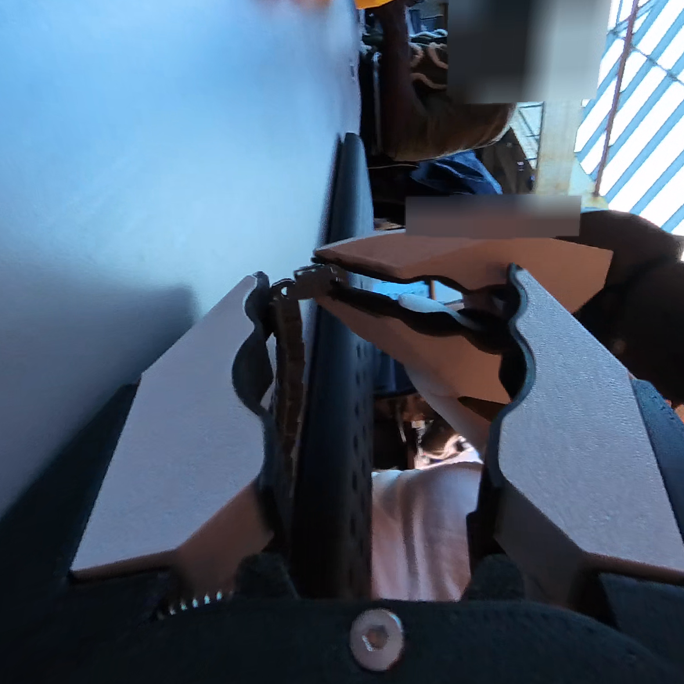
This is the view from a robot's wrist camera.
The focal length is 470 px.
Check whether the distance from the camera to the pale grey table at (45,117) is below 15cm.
Yep.

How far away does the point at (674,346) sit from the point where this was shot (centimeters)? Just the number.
16.9

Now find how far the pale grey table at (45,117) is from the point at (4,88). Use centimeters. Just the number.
0.8

